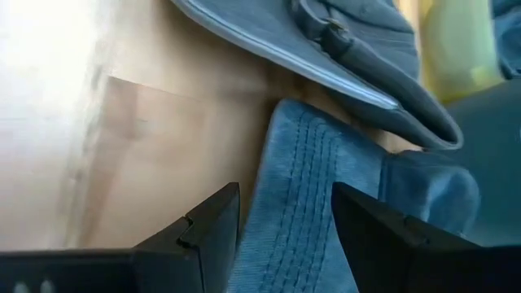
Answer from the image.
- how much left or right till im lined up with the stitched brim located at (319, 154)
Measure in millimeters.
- Roughly 16 mm right for the stitched brim located at (319, 154).
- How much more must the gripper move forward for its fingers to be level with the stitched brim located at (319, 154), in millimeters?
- Around 26 mm forward.
